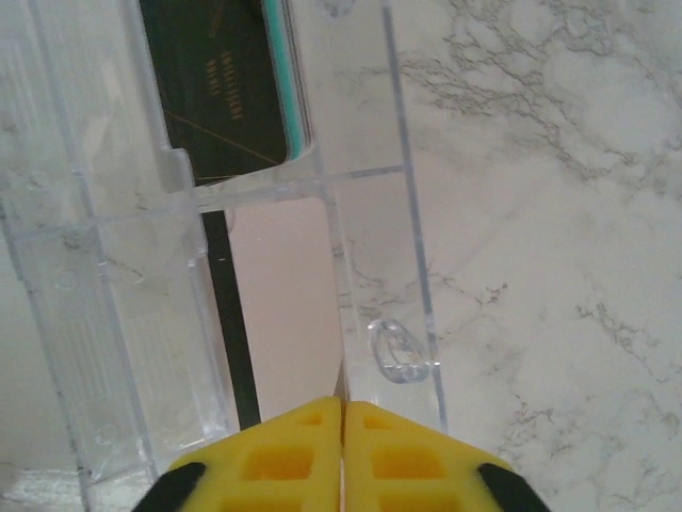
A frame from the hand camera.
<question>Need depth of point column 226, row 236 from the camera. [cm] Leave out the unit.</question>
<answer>17.7</answer>
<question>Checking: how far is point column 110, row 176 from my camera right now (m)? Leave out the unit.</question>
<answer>0.157</answer>
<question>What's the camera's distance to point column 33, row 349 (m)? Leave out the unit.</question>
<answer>0.152</answer>
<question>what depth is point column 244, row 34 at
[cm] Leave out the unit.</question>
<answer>17.3</answer>
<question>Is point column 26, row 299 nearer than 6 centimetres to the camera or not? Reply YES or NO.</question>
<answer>NO</answer>
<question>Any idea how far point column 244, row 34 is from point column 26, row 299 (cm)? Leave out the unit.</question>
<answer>13.2</answer>
